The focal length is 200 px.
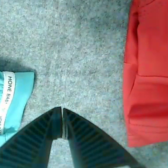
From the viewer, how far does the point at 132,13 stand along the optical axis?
17.6cm

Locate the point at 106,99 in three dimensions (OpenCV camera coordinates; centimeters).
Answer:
(2.3, 1.6, 21.0)

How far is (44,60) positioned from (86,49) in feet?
0.137

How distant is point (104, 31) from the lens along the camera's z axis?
0.181 meters

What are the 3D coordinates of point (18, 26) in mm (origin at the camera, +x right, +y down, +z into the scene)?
(-58, -50, 173)

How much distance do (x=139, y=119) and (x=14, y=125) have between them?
129mm

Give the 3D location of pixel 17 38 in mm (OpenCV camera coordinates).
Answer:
(-60, -41, 178)

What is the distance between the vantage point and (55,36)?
17.9cm

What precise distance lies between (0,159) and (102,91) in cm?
13.6

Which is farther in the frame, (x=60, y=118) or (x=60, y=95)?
(x=60, y=95)

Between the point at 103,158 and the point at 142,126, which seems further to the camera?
the point at 142,126

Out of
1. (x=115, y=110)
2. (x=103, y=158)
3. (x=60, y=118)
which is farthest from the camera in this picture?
(x=115, y=110)

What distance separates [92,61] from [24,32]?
0.223ft

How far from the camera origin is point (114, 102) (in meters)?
0.213

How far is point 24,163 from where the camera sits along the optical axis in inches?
3.31

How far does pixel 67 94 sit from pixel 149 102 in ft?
0.277

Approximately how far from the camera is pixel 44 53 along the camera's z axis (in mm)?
185

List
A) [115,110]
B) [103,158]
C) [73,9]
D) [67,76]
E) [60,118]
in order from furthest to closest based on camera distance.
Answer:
[115,110] > [67,76] > [73,9] > [60,118] > [103,158]

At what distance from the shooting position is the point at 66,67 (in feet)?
0.632

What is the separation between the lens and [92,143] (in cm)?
9.9

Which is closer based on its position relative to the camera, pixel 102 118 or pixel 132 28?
pixel 132 28

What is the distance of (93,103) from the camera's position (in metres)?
0.211
